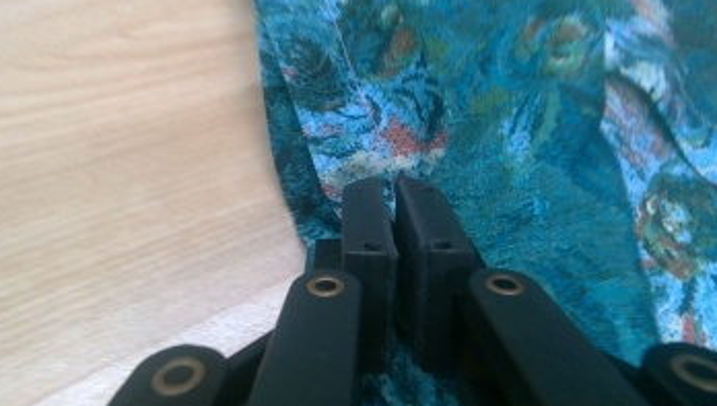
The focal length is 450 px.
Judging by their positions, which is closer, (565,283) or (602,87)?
(565,283)

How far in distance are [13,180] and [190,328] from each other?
2.73 inches

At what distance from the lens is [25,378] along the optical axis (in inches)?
3.97

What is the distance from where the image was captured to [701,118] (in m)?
0.137

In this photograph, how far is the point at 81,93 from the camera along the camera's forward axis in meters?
0.136

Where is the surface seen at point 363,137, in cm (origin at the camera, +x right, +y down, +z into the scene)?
(0.1, -1.8, 11.9)

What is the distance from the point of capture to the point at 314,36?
0.135 metres

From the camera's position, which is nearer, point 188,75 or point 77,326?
point 77,326

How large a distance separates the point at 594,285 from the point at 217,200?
9.6cm

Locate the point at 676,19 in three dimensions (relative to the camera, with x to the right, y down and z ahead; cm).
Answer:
(11.8, -6.8, 16.8)

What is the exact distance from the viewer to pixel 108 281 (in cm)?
11.2

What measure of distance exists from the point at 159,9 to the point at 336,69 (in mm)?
75

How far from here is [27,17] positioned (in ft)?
0.488

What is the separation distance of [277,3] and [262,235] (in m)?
0.076

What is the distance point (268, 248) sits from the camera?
11.9 centimetres

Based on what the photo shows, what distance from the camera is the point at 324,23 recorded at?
138 mm

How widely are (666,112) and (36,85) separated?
196mm

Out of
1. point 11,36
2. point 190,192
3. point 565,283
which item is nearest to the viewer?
point 565,283

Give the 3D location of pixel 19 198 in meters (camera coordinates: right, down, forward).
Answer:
(-0.094, -0.001, 0.120)

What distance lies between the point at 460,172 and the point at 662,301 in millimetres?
52

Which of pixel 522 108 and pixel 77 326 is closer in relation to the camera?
pixel 77 326

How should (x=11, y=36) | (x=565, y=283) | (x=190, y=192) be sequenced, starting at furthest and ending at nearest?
(x=11, y=36) > (x=190, y=192) > (x=565, y=283)

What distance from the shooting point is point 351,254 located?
7.7 centimetres
